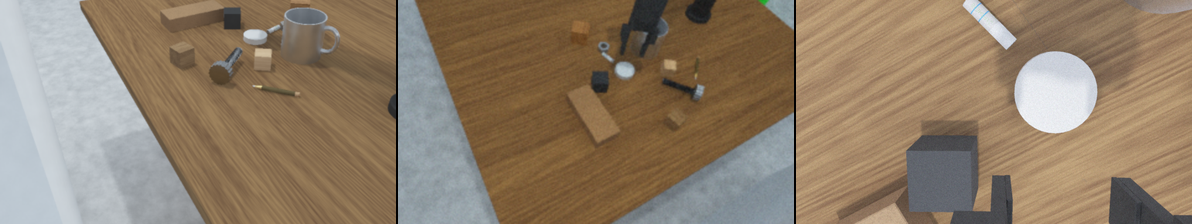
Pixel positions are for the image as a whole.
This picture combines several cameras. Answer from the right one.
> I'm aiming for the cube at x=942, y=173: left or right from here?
Easy: left.
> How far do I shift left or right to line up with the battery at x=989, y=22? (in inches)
Estimate: 1.3 inches to the left.
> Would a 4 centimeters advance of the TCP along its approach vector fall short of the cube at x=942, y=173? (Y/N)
Y.
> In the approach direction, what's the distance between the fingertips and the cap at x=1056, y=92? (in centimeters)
Roughly 10.2 centimeters.
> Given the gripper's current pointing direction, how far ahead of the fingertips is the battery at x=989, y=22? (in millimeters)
105 millimeters more.
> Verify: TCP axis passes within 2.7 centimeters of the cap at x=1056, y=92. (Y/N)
N.
